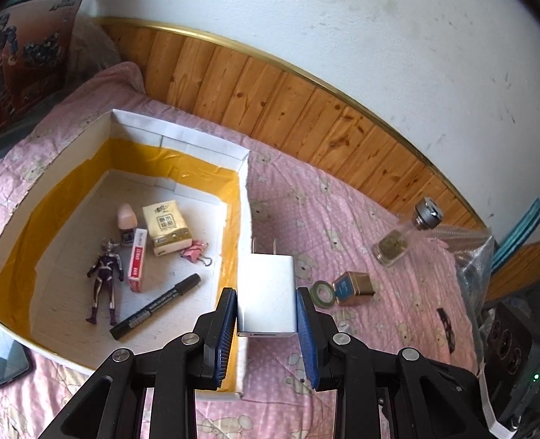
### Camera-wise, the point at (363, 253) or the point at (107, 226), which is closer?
The point at (107, 226)

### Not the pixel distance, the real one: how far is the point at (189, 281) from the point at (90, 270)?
Around 0.128 m

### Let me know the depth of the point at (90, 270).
Around 0.216 m

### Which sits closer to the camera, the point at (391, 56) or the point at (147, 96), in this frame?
The point at (391, 56)

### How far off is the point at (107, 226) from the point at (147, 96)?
Around 0.474 m

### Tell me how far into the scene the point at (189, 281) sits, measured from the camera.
Around 0.270 m

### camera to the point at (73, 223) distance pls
Around 0.238 m

